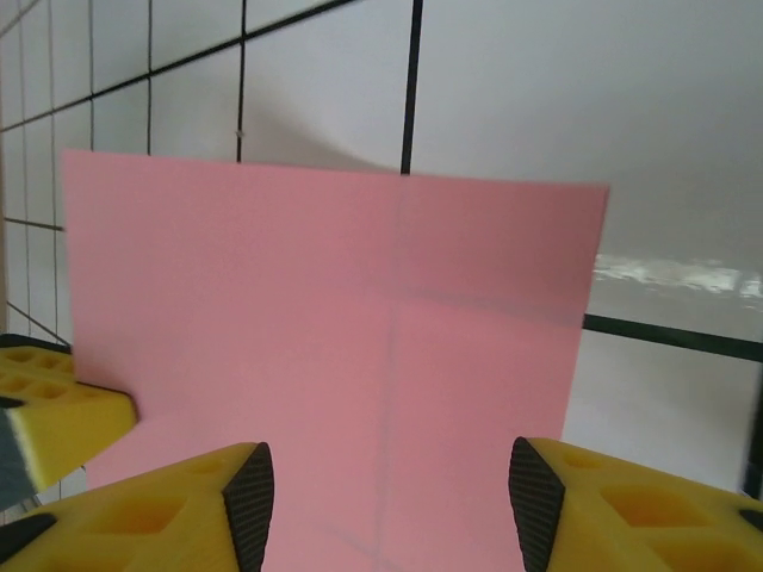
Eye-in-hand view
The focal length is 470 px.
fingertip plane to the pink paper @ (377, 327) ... 0.074 m
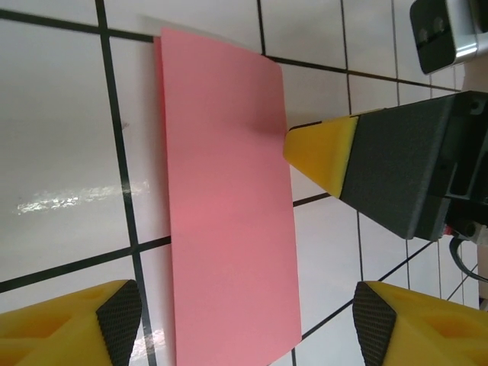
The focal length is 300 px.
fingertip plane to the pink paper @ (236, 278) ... 0.068 m
